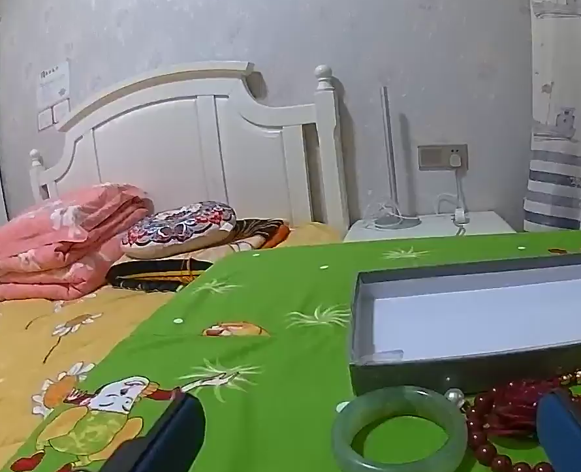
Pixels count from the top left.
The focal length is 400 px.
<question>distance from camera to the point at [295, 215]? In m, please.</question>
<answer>It's about 1.477 m away.</answer>
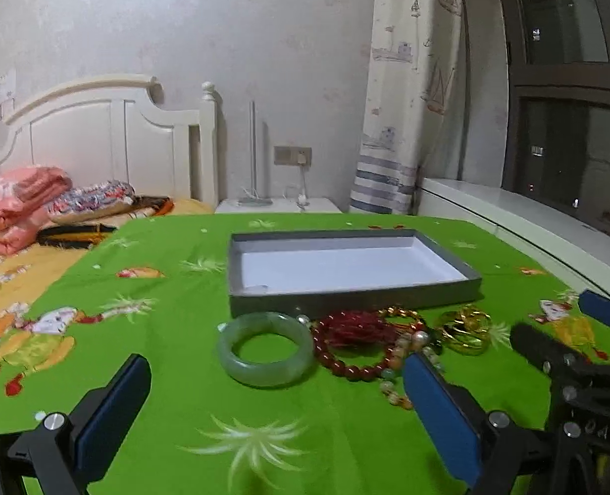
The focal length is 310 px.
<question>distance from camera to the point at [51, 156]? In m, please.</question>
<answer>It's about 1.144 m away.</answer>
